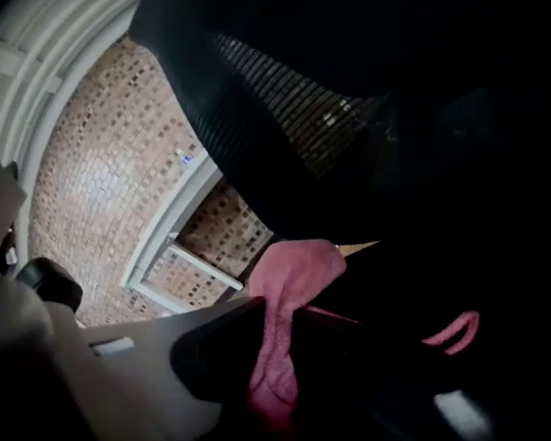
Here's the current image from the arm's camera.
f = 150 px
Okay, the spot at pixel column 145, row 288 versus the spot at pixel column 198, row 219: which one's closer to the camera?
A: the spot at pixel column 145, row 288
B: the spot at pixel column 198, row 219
A: the spot at pixel column 145, row 288
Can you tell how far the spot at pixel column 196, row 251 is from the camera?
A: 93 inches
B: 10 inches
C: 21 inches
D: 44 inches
D: 44 inches
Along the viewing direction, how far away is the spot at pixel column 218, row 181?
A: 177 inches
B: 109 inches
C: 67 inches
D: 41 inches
D: 41 inches
